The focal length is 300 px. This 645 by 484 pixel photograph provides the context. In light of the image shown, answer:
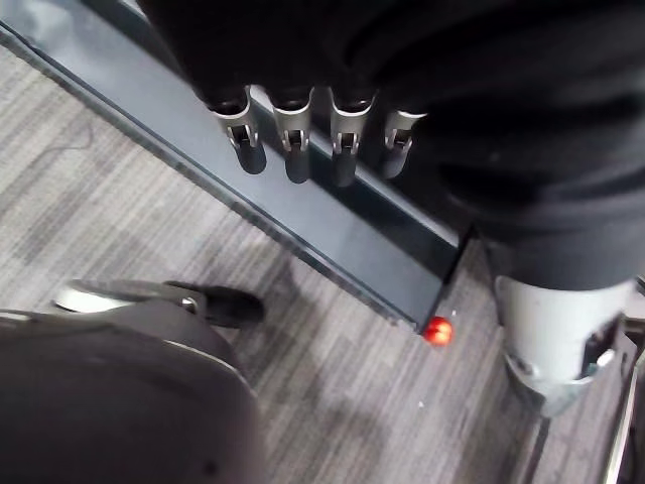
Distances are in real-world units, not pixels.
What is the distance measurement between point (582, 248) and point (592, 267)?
1.1 cm

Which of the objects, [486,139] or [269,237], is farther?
[269,237]

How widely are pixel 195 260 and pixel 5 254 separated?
0.270 meters

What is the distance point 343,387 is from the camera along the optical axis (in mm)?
591

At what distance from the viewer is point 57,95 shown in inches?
19.58

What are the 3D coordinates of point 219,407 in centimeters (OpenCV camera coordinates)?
(-6.1, 8.5, 16.6)

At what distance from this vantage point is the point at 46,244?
48.0 centimetres

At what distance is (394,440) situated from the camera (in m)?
0.611

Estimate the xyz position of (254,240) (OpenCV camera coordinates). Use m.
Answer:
(-0.145, -0.019, 0.572)

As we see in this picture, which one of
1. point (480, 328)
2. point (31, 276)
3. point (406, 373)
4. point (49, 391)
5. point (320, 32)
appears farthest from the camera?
point (480, 328)

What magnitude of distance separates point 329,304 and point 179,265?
11.03 inches

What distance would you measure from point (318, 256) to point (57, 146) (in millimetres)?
461

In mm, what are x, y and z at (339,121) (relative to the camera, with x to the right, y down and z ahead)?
(3, -55, 129)

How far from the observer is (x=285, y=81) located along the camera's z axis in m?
0.082

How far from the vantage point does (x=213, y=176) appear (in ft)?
1.441

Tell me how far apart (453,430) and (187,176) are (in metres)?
0.738

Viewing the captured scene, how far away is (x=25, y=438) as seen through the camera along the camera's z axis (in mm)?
96

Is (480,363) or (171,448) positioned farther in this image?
(480,363)

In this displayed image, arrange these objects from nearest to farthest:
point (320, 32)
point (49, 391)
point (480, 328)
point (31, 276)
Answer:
point (320, 32)
point (49, 391)
point (31, 276)
point (480, 328)

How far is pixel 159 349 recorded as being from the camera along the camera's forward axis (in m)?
0.169

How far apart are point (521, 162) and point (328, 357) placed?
57.2cm

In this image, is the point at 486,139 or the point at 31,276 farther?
the point at 31,276

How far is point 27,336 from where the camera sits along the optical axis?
13.5 cm
